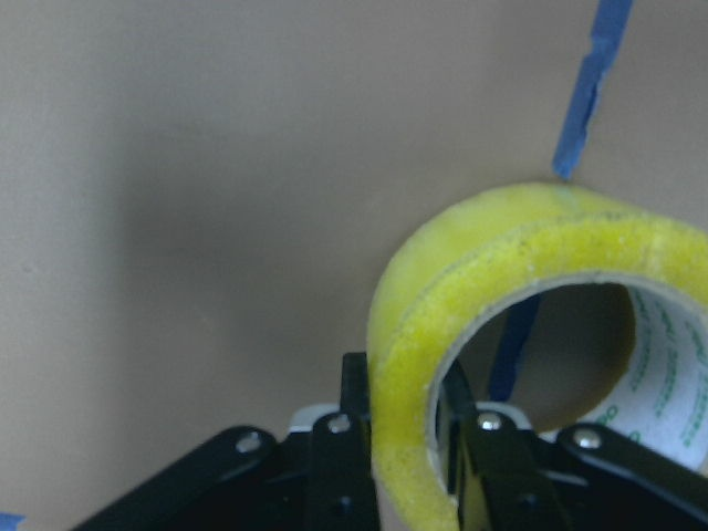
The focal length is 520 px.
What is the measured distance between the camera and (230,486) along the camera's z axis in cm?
10.1

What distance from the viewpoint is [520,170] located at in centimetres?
16.6

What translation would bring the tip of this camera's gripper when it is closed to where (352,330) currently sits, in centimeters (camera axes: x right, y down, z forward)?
(-1.5, -1.5, 2.4)

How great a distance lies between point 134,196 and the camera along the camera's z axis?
170mm

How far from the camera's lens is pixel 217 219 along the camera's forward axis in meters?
0.171

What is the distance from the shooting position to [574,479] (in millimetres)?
86

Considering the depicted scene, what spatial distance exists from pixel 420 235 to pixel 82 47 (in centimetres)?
11.8

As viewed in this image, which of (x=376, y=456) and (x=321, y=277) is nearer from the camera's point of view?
(x=376, y=456)

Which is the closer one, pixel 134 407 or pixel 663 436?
pixel 663 436

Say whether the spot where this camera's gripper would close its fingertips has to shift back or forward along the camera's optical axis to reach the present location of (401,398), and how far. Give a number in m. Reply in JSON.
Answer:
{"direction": "back", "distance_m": 0.027}

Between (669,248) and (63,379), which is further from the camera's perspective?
(63,379)

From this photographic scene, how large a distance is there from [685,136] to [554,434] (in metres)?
0.112

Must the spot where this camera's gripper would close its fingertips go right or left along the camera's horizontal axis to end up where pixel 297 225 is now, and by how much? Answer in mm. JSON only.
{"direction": "left", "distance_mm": 33}

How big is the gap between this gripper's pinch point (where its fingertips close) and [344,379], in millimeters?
29

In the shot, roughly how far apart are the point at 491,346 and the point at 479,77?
89mm

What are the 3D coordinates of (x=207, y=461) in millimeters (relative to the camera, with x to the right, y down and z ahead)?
(-32, 41, 106)

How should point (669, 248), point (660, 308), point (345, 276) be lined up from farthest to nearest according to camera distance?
1. point (345, 276)
2. point (660, 308)
3. point (669, 248)

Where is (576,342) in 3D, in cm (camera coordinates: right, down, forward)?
(7.4, 2.7, 18.0)

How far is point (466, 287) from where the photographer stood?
122 mm

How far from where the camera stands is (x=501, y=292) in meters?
0.122

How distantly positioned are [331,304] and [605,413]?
10.3 centimetres

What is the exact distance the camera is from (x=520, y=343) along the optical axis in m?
0.180

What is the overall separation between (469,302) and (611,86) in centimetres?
8.8

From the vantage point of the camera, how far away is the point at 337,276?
17.7 cm

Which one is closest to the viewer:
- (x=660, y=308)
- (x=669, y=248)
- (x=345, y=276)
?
(x=669, y=248)

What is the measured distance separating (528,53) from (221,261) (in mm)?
118

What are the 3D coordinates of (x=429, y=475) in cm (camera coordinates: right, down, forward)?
(1.8, 5.6, 13.7)
